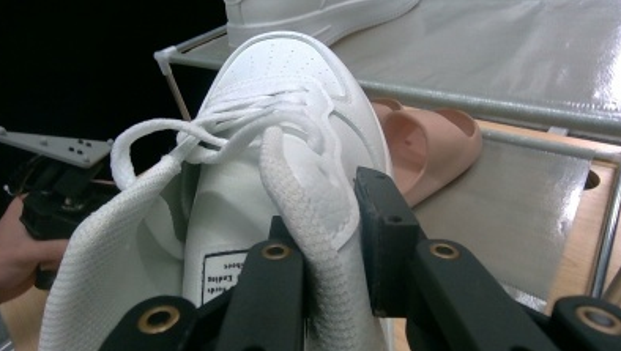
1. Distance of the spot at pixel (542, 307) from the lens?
283 mm
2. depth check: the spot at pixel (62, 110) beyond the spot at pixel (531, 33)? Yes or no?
yes
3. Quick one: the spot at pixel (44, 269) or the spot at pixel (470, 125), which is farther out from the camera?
the spot at pixel (470, 125)
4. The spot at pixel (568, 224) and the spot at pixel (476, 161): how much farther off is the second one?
98 mm
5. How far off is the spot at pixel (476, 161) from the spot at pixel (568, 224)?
127 mm
